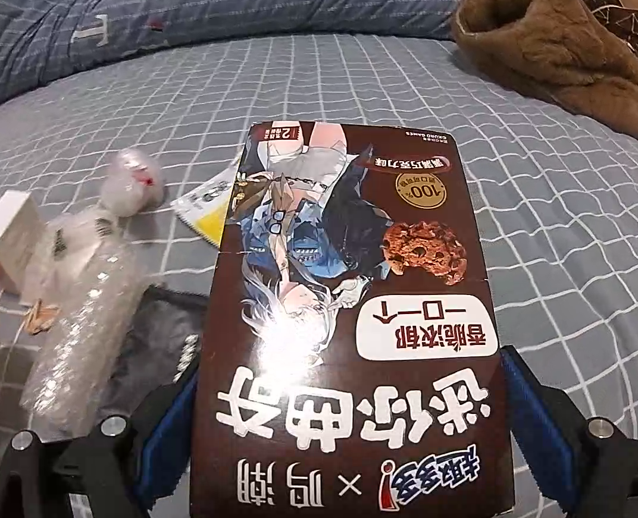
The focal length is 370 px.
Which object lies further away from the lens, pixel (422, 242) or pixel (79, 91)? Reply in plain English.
Farther: pixel (79, 91)
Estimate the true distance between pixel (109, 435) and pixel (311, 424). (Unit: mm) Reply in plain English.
My estimate is 51mm.
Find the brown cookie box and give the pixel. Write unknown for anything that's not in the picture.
(352, 318)
